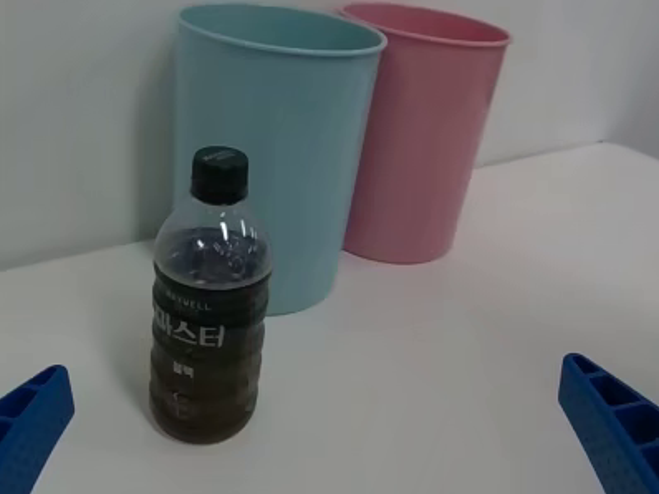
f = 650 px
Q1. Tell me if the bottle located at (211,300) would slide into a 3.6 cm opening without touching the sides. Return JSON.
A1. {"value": false}

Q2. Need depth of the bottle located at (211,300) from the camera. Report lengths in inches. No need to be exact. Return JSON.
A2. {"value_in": 14}

